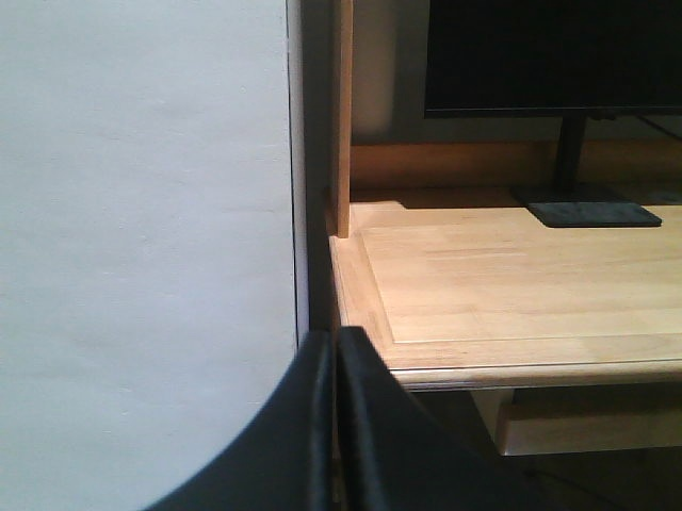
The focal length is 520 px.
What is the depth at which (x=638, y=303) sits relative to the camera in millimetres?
578

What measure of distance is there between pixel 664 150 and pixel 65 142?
992 mm

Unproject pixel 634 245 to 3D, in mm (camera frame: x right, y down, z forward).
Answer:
(410, 17, 716)

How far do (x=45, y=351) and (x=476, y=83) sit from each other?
2.441 feet

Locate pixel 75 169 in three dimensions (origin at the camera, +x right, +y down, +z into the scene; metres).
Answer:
(-0.329, -0.082, 0.686)

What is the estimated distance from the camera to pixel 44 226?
71.4cm

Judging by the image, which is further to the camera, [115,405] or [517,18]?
[115,405]

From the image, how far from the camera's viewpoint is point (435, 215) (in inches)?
32.51

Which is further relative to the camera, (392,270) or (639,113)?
(639,113)

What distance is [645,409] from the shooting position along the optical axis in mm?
514

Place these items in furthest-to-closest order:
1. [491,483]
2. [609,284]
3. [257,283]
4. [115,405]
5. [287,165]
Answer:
[115,405] → [257,283] → [287,165] → [609,284] → [491,483]

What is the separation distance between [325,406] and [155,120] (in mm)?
645

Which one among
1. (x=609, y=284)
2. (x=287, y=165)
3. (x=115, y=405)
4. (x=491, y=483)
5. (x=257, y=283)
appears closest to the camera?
(x=491, y=483)

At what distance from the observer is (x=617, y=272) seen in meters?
0.646

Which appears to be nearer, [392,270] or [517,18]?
[392,270]

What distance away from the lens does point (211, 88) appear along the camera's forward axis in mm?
656

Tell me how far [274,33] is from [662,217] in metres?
0.637

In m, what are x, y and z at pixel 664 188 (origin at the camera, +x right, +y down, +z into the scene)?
(0.592, -0.078, 0.942)

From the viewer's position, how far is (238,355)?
810 millimetres

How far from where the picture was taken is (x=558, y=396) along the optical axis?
51.8cm

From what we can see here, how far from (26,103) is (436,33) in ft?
1.751

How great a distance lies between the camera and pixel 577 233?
2.481ft

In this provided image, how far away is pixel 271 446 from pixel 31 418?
0.927m
